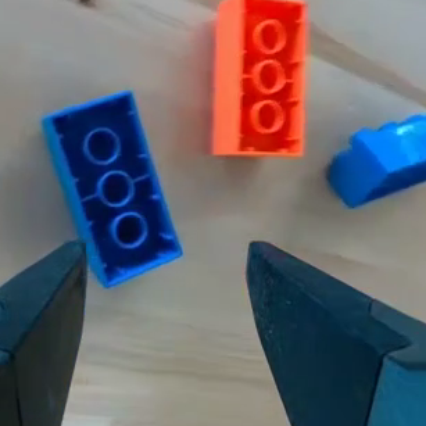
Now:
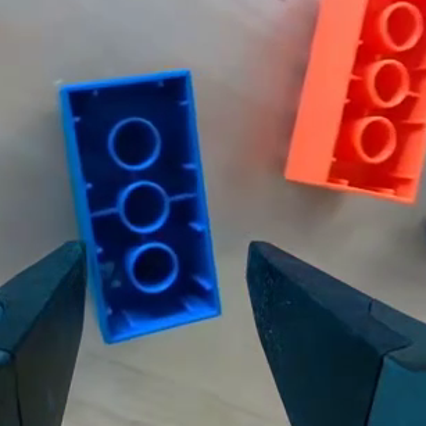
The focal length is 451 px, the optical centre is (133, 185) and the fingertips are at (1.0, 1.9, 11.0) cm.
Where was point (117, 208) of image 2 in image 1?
[98, 192]
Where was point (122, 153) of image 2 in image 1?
[95, 153]
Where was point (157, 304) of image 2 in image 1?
[136, 256]
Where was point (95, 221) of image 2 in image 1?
[83, 204]
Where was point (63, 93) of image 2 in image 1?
[46, 120]
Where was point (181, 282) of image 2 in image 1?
[151, 237]
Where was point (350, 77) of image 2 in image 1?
[242, 76]
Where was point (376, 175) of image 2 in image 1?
[273, 140]
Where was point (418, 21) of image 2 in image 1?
[281, 31]
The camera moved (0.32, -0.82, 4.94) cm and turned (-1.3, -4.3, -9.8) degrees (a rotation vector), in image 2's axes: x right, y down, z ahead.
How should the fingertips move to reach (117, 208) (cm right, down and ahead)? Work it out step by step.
Match in image 1: (98, 192)
Lens distortion: small
With the camera's turn undone = (98, 192) rotated by (1.3, 4.3, 9.8) degrees = (132, 179)
Disparity in y = 179 - 208 = -29 px
Pixels from centre = 179 - 185 = -6 px
Depth = (focal length * move down - pixels from centre * move ahead) / disparity = (451 * (-0.82) - (-6) * 4.94) / (-29) = (-369.82 - (-29.64)) / (-29) = -340.18 / (-29) = 11.7 cm
Right of the camera = (x - centre x) * depth / focal length = (117 - 133) * 11.7 / 451 = -0.4 cm
Down from the camera = (y - centre y) * depth / focal length = (208 - 185) * 11.7 / 451 = 0.6 cm
From the fingertips = (right, down, depth) - fingertips = (-0.4, 0.6, 11.7) - (1.0, 1.9, 11.0) = (-1.4, -1.3, 0.7) cm
Would closing now pinch that exact spot? maybe
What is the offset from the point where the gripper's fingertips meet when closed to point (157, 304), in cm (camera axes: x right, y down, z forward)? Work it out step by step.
Match in image 1: (136, 256)
Lens distortion: small
With the camera's turn undone = (136, 256) rotated by (1.3, 4.3, 9.8) degrees = (158, 248)
Disparity in y = 248 - 304 = -56 px
Pixels from centre = 248 - 185 = 63 px
Depth = (focal length * move down - pixels from centre * move ahead) / disparity = (451 * (-0.82) - 63 * 4.94) / (-56) = (-369.82 - 311.22) / (-56) = -681.04 / (-56) = 12.2 cm
Right of the camera = (x - centre x) * depth / focal length = (157 - 133) * 12.2 / 451 = 0.6 cm
Down from the camera = (y - centre y) * depth / focal length = (304 - 185) * 12.2 / 451 = 3.2 cm
From the fingertips = (right, down, depth) - fingertips = (0.6, 3.2, 12.2) - (1.0, 1.9, 11.0) = (-0.4, 1.3, 1.2) cm
Would closing now pinch that exact spot? maybe
